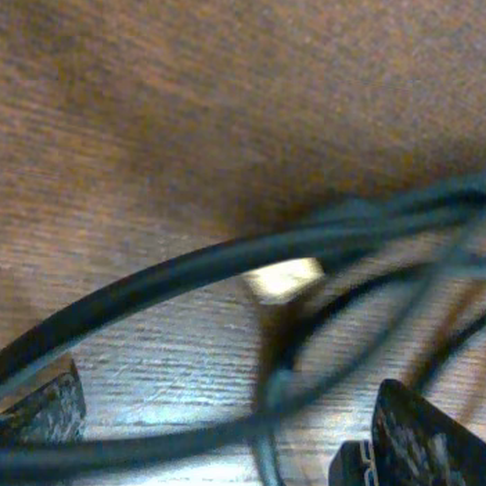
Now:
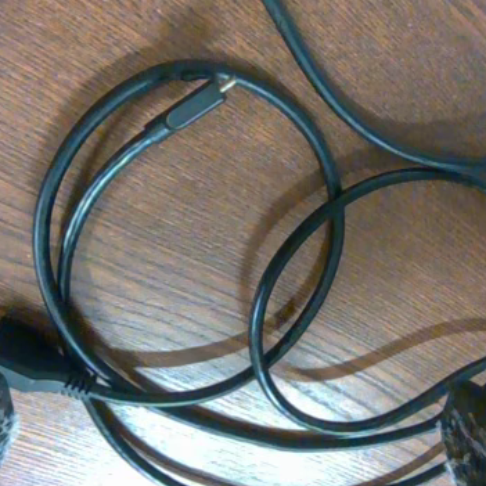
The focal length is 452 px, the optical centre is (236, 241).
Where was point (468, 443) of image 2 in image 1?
on the gripper
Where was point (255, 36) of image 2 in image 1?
out of view
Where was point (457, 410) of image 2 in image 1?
on the gripper
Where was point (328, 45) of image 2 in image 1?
out of view
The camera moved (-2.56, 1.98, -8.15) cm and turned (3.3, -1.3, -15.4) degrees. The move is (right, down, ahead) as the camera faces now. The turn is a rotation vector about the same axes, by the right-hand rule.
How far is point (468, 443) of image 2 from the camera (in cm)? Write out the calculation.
In image 1: it moves with the camera, so can't triangulate
Estimated depth ≈ 8.8 cm
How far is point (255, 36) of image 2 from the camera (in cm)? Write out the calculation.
In image 1: out of view, so can't triangulate
Estimated depth ≈ 15.7 cm
